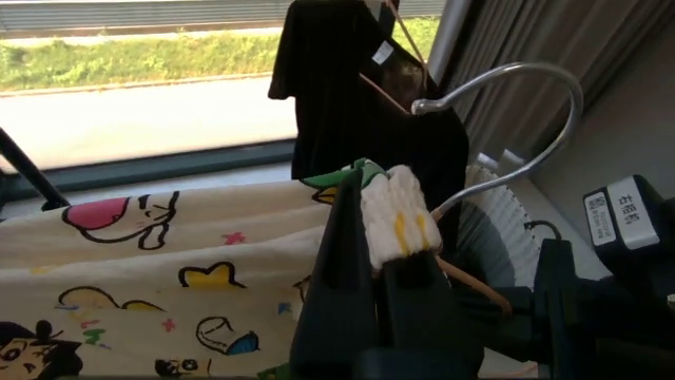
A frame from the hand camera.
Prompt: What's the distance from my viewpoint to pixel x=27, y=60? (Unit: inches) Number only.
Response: 98.7

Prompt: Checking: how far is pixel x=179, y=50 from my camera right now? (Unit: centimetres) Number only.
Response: 280.8

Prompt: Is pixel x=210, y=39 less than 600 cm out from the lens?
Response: Yes

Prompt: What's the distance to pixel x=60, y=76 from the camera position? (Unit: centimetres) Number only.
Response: 262.6

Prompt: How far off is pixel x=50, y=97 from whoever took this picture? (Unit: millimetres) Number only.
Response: 2657

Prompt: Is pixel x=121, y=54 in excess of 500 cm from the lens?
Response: No

